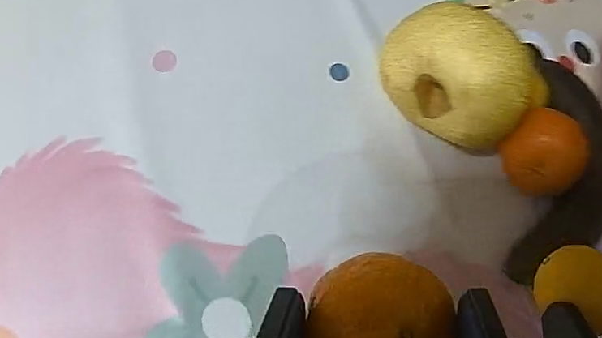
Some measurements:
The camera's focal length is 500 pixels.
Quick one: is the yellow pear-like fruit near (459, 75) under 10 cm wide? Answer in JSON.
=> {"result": true}
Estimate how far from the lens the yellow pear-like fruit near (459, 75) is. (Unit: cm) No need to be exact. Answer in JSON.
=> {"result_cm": 20}
